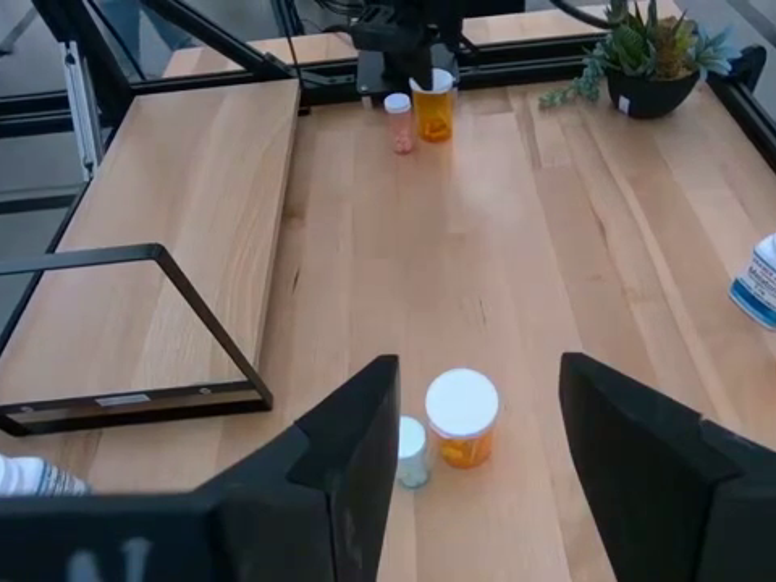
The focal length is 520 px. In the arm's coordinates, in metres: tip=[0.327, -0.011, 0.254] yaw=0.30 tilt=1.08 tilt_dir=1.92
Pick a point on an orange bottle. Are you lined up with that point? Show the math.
Orange bottle: pixel (463, 416)
Spot straight below the gripper: below the image
Offset right in the image ≈ -0.012 m
Offset up in the image ≈ 0.093 m
Image right, in the arm's axes = (cos(yaw), sin(yaw)) = (cos(0.30), sin(0.30)) = (0.955, 0.296)
Image up, in the arm's axes = (-sin(yaw), cos(yaw)) = (-0.296, 0.955)
Move = offset right × image right + offset up × image up = -0.012 × (0.955, 0.296) + 0.093 × (-0.296, 0.955) = (-0.039, 0.085) m
Target = tip + move = (0.327, -0.011) + (-0.039, 0.085) = (0.288, 0.074) m
Distance to move = √((-0.039)² + 0.085²) = 0.094 m
Lined up (within 0.02 m)? 0.094 ≥ 0.02, so no
